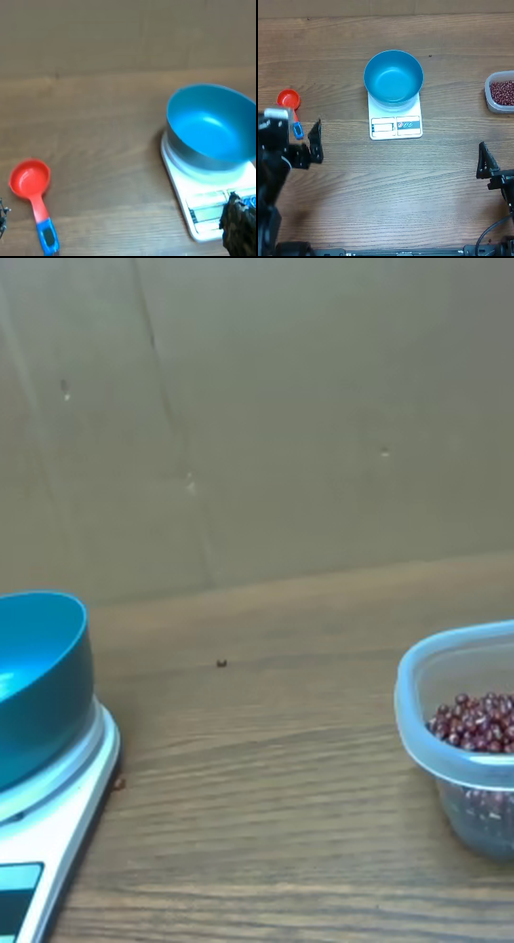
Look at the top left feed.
(1) Is the target, the red scoop near (30, 177), left or right of where the fingers are?
Solution: left
(2) How far must I push the gripper forward so the fingertips line up with the red scoop near (30, 177)?
Solution: 242 millimeters
